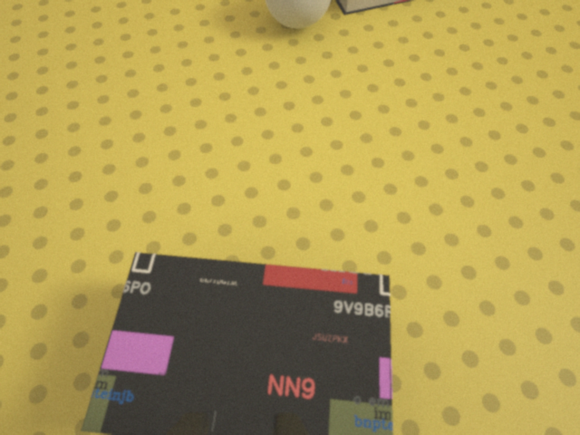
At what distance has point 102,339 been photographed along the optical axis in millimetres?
161

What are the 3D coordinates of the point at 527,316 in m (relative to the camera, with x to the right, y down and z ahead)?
(0.098, 0.041, 0.165)

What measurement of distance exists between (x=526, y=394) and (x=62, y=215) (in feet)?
0.69

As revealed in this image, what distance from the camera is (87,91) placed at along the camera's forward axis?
226 mm

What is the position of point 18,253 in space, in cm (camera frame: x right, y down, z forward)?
(-12.1, 1.6, 17.9)

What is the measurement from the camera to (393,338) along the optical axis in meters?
0.16

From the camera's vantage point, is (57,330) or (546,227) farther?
(546,227)

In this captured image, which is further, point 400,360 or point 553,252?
point 553,252

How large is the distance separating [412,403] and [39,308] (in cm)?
15.4

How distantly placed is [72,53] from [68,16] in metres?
0.04

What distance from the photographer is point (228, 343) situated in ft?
0.41

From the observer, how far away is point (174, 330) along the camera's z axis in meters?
0.13

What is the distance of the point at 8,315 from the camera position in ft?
0.54

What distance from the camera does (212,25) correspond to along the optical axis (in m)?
0.25

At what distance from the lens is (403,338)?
0.16 meters

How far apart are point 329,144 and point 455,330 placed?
105 mm

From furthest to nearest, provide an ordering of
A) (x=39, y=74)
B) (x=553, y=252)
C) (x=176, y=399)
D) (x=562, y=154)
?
(x=39, y=74) > (x=562, y=154) > (x=553, y=252) > (x=176, y=399)

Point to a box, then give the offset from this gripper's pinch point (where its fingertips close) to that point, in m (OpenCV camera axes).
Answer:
[246, 349], offset (-0.003, -0.003, 0.038)
